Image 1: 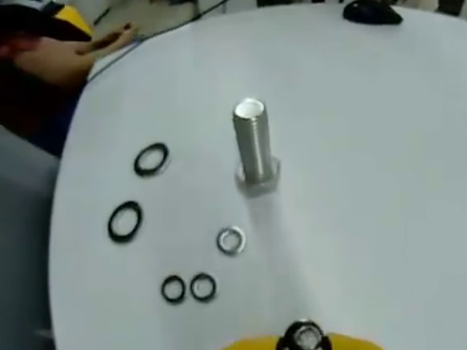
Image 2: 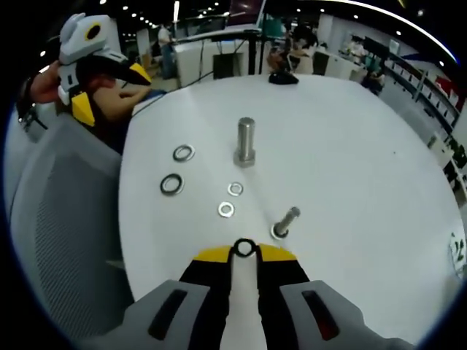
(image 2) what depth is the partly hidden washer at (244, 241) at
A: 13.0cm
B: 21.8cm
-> A
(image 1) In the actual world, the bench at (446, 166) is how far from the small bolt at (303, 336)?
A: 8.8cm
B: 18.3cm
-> B
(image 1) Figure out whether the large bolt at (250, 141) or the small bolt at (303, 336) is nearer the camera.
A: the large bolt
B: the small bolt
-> B
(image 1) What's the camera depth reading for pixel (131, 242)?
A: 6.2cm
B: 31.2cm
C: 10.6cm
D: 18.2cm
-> D
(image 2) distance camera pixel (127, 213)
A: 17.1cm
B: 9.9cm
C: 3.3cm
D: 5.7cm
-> A
